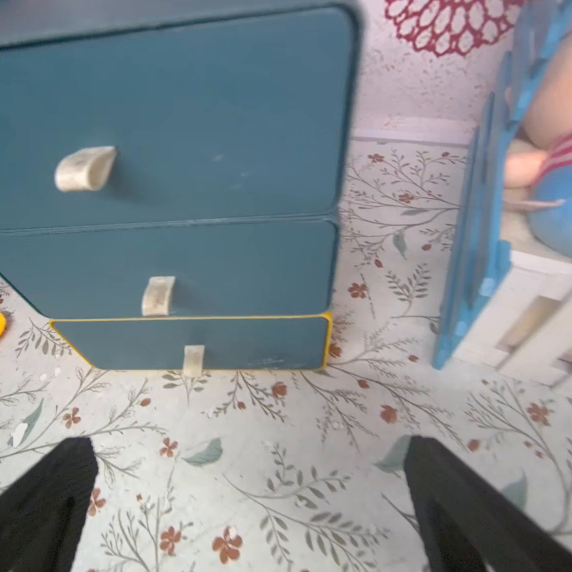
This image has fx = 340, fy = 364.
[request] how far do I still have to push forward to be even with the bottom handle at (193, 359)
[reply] About 12.0 cm.
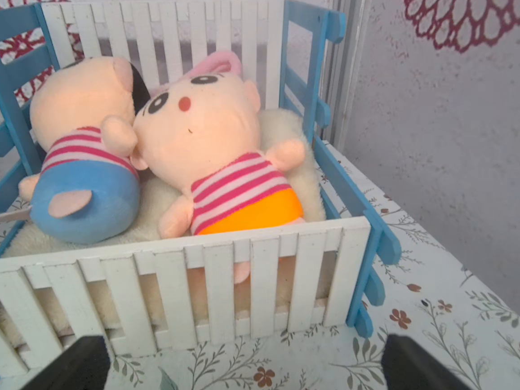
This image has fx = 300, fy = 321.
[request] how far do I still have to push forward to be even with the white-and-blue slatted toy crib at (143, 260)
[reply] About 8.7 cm.
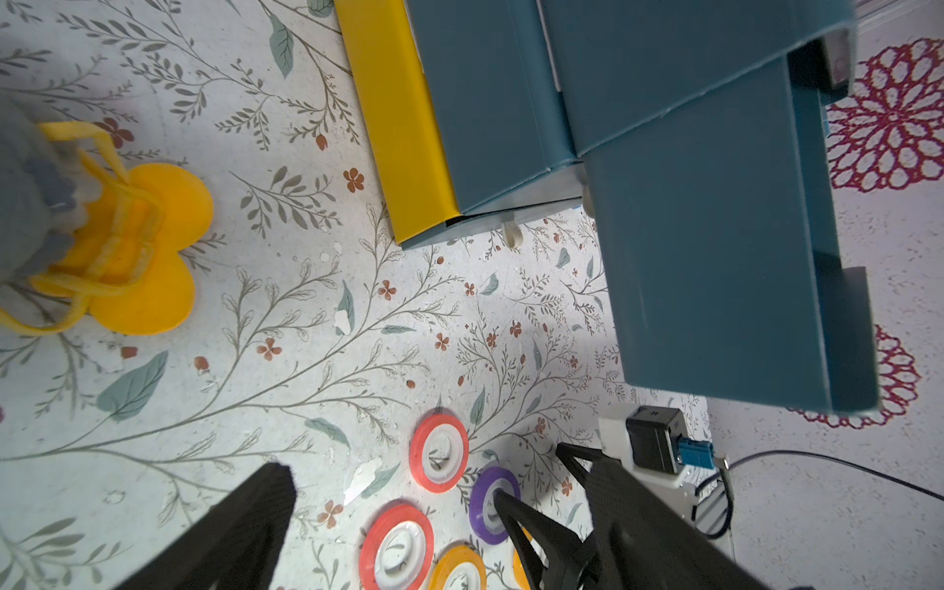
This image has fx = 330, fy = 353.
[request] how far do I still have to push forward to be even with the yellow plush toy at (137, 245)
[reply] About 8.7 cm.
